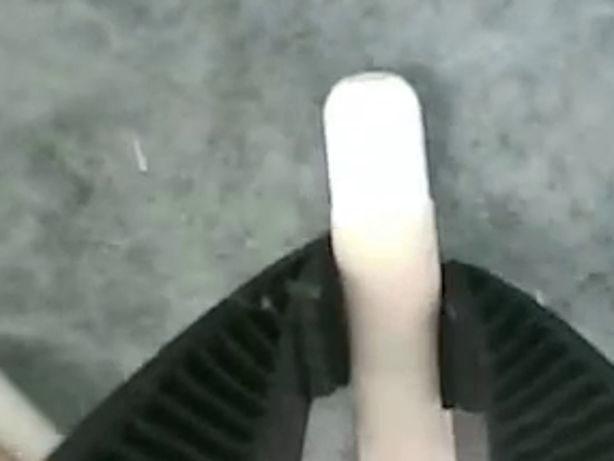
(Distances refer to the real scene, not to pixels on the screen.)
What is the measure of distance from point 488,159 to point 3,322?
2.51 inches

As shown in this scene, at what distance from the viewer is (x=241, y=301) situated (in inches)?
4.56

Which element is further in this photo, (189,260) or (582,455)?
(189,260)

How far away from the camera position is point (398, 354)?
12.0 cm

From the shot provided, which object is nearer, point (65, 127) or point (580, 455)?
point (580, 455)

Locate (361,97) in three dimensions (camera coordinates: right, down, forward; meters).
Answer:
(0.006, -0.015, 0.112)

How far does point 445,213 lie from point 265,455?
3.5 cm

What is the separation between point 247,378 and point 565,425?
34 millimetres

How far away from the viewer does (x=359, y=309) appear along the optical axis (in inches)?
4.68

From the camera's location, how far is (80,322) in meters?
0.129

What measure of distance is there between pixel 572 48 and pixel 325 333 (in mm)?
44

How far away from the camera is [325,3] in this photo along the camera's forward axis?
111mm

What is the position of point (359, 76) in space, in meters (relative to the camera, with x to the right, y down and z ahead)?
(0.006, -0.018, 0.113)

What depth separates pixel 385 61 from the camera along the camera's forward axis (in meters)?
0.112

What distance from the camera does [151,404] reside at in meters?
0.103

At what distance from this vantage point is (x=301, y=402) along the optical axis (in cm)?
11.7
